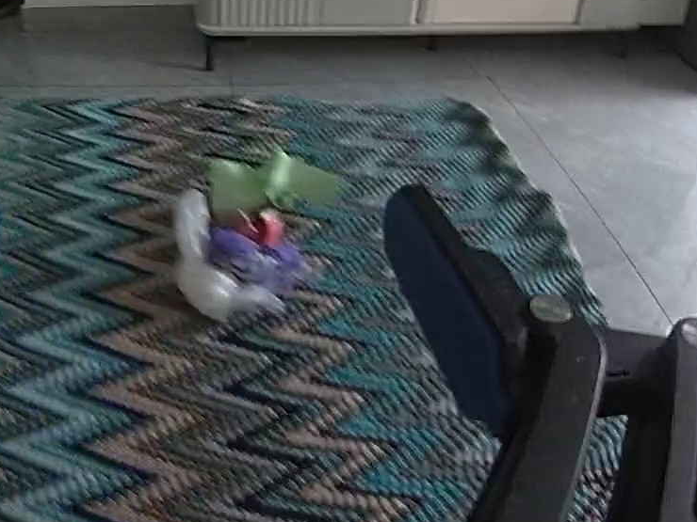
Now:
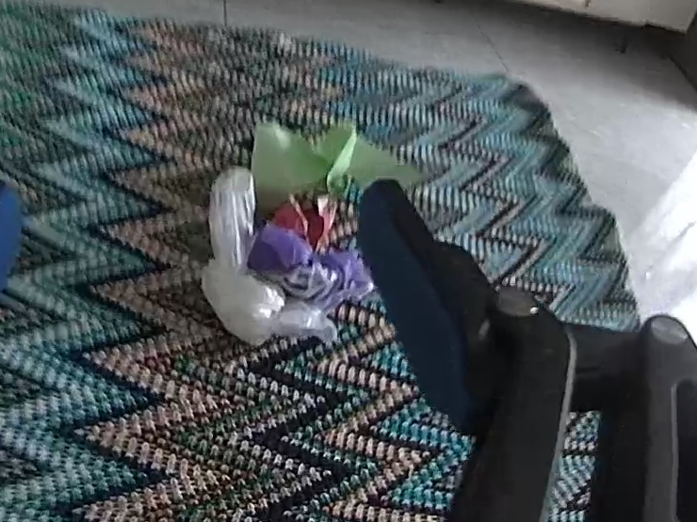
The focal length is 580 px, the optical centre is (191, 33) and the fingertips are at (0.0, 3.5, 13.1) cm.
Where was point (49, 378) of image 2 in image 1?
[61, 410]
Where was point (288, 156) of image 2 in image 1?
[240, 183]
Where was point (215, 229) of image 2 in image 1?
[178, 240]
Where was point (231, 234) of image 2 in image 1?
[190, 240]
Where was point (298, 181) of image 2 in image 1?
[246, 200]
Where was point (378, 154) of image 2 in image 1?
[320, 173]
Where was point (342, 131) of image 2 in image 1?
[283, 158]
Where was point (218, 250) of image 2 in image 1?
[183, 251]
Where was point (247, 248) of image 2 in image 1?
[205, 249]
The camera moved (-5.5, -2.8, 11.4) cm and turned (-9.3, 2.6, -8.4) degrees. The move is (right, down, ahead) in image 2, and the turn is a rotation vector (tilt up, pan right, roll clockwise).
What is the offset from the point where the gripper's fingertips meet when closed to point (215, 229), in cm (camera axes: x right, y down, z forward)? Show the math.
Same point in image 1: (178, 240)
Lens distortion: small
With the camera's turn undone = (178, 240) rotated by (9.3, -2.6, 8.4) degrees = (131, 134)
Disparity in y = 134 - 229 = -95 px
Pixels from centre = 134 - 33 = 101 px
Depth = (focal length * move down - pixels from centre * move ahead) / disparity = (580 * (-2.8) - 101 * 11.4) / (-95) = (-1624 - 1151.4) / (-95) = -2775.4 / (-95) = 29.2 cm
Right of the camera ~ 1.3 cm
Down from the camera ~ 10.3 cm
From the fingertips = (right, down, depth) - fingertips = (1.3, 10.3, 29.2) - (0.0, 3.5, 13.1) = (1.3, 6.8, 16.1) cm
Between the fingers? no
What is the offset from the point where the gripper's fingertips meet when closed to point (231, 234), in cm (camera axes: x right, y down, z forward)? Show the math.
Same point in image 1: (190, 240)
Lens distortion: small
With the camera's turn undone = (190, 240) rotated by (9.3, -2.6, 8.4) degrees = (142, 135)
Disparity in y = 135 - 234 = -99 px
Pixels from centre = 135 - 33 = 102 px
Depth = (focal length * move down - pixels from centre * move ahead) / disparity = (580 * (-2.8) - 102 * 11.4) / (-99) = (-1624 - 1162.8) / (-99) = -2786.8 / (-99) = 28.1 cm
Right of the camera ~ 2.0 cm
Down from the camera ~ 10.2 cm
From the fingertips = (right, down, depth) - fingertips = (2.0, 10.2, 28.1) - (0.0, 3.5, 13.1) = (2.0, 6.7, 15.0) cm
Between the fingers? no
